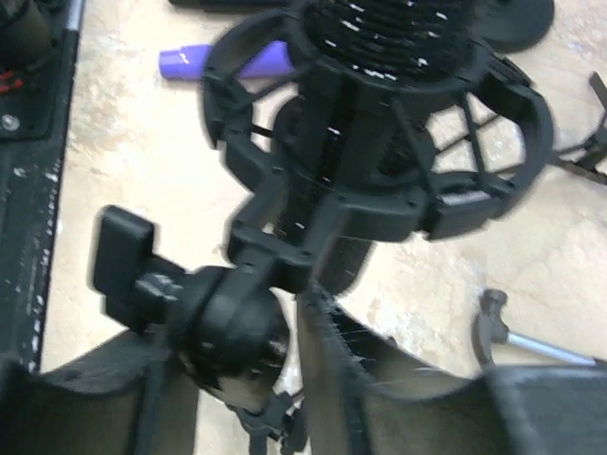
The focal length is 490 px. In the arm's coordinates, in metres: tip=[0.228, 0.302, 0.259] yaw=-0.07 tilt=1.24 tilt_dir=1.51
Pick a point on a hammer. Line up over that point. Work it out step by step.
Hammer: at (490, 331)
Spot straight below the gripper: (252, 288)
Gap right in the picture ≈ 0.170 m
Gap up in the picture ≈ 0.026 m (measured parallel to the ground, though from here the point appears below the landing spot)
Picture right, in the arm's axes = (cos(yaw), sin(yaw)) = (cos(-0.07), sin(-0.07)) = (0.998, -0.070)
Picture up, in the arm's axes = (-sin(yaw), cos(yaw)) = (0.070, 0.998)
Move = gap right × picture right + gap up × picture up = 0.170 × (0.998, -0.070) + 0.026 × (0.070, 0.998) = (0.171, 0.014) m
Goal = tip + move = (0.228, 0.302) + (0.171, 0.014) = (0.399, 0.316) m
Distance to move = √(0.171² + 0.014²) = 0.172 m
Lined up to begin with (within 0.02 m)? 0.172 ≥ 0.02, so no
